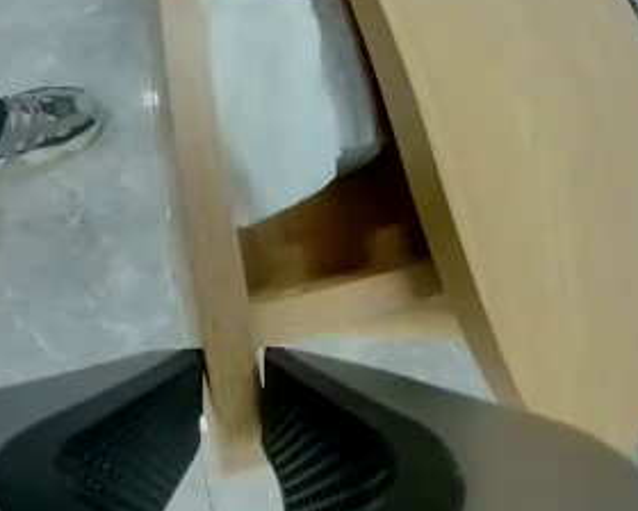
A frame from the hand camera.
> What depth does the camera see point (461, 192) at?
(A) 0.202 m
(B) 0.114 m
(B)
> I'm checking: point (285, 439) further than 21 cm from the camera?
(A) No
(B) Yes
(A)
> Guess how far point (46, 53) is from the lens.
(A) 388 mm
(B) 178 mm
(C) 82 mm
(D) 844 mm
(A)
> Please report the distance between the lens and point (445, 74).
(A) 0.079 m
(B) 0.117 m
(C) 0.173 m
(B)
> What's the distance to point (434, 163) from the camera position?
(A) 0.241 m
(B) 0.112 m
(B)
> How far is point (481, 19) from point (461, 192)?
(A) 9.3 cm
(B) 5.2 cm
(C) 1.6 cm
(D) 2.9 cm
(A)
